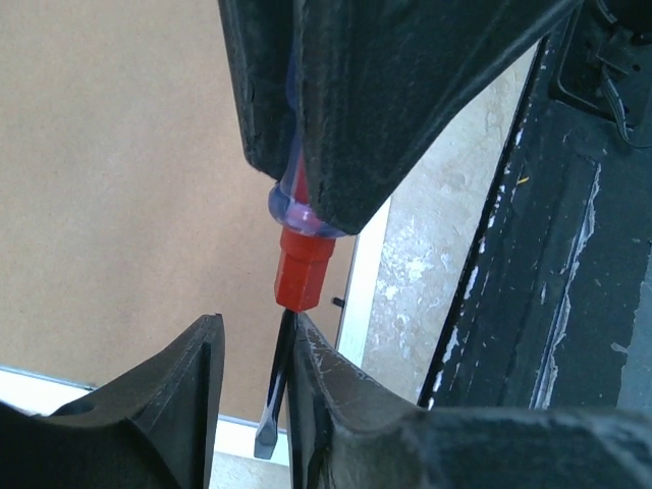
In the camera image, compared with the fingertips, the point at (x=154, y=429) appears lower.
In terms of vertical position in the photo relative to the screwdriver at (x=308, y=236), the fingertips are further down.
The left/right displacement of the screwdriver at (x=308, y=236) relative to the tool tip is 14 mm right.
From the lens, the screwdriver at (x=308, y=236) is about 89 mm away.
